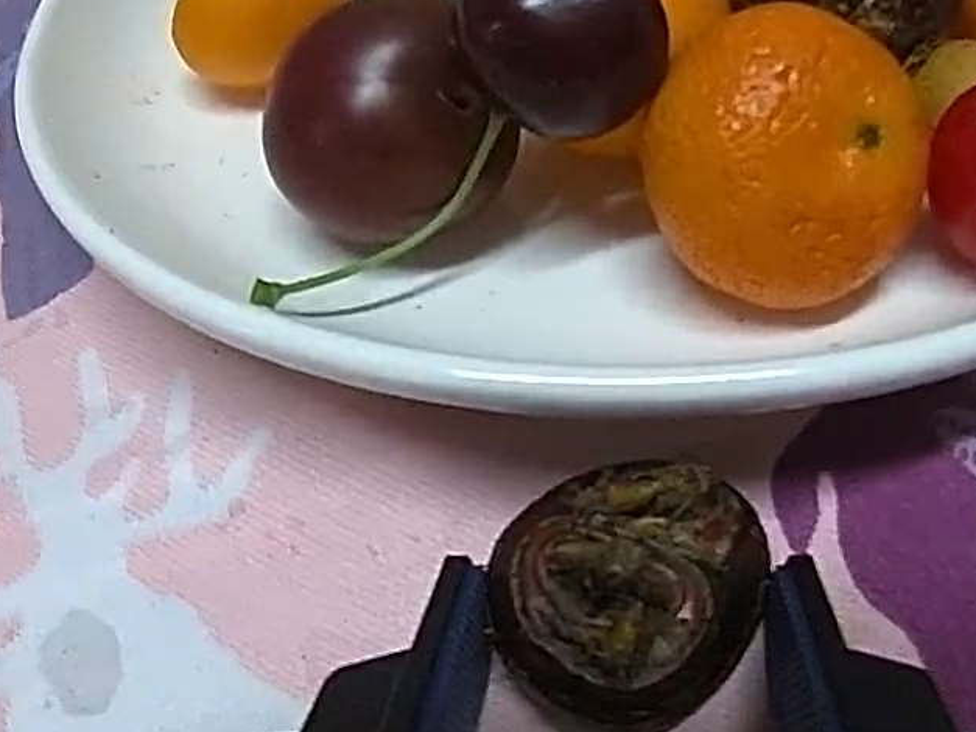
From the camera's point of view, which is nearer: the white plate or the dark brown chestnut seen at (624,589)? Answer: The dark brown chestnut
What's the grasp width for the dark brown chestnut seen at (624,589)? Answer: 3.6 cm
